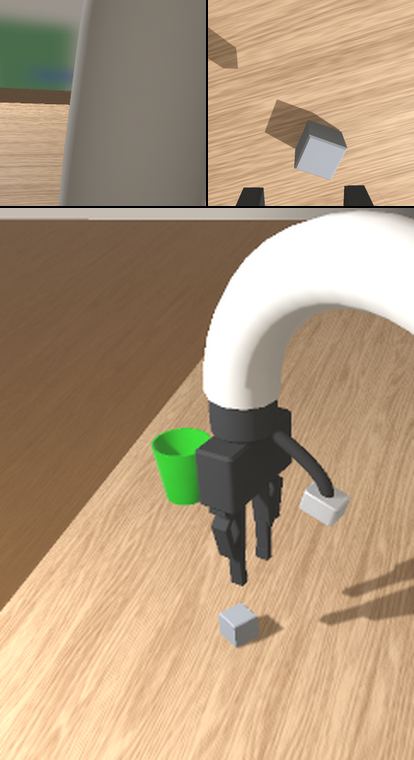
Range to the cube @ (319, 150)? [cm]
Roughly 18.0 cm.
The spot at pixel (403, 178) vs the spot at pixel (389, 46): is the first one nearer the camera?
no
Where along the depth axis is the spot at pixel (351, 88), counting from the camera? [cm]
It's roughly 19.8 cm from the lens.
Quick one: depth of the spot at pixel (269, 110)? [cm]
It's roughly 20.1 cm from the lens.
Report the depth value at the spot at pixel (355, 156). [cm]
It's about 21.9 cm away.
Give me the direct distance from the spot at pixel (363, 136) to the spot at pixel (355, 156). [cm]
They're about 2.1 cm apart.
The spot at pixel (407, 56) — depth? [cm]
It's roughly 19.1 cm from the lens.
